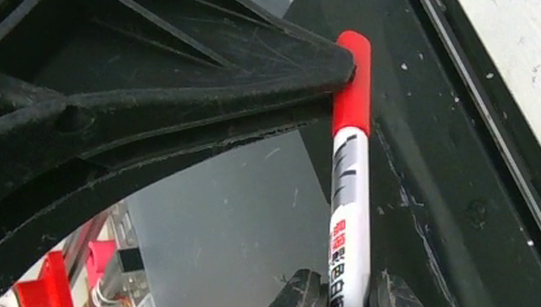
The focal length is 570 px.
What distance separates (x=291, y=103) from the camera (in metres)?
0.172

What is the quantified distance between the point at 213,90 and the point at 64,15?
0.142 ft

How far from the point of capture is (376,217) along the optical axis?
35.3 centimetres

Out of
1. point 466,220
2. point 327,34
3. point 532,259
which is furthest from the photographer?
point 327,34

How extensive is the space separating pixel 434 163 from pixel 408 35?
0.077m

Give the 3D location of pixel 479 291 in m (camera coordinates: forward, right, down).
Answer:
(0.287, 0.112, 0.074)

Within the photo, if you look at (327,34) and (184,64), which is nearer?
(184,64)

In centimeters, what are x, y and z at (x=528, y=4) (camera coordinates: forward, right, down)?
(26.3, 12.4, -7.2)

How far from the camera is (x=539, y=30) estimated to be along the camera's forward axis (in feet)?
0.848

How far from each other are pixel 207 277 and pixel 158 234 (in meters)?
0.130

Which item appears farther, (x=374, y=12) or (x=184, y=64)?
(x=374, y=12)

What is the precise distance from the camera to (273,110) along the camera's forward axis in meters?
0.174

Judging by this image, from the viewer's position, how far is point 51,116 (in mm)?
141

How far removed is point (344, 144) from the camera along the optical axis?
0.159 meters

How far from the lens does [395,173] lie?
1.116ft

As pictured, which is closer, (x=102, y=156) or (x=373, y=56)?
(x=102, y=156)

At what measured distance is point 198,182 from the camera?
57.6 cm

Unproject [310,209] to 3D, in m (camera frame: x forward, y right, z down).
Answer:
(0.416, 0.031, 0.041)

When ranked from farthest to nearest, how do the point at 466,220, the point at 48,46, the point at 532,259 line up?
1. the point at 466,220
2. the point at 532,259
3. the point at 48,46

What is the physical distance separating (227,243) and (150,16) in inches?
15.05

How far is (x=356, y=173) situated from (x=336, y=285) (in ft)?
0.117

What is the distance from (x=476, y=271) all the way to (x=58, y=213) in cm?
21.5

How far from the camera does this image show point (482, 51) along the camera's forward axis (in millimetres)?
289
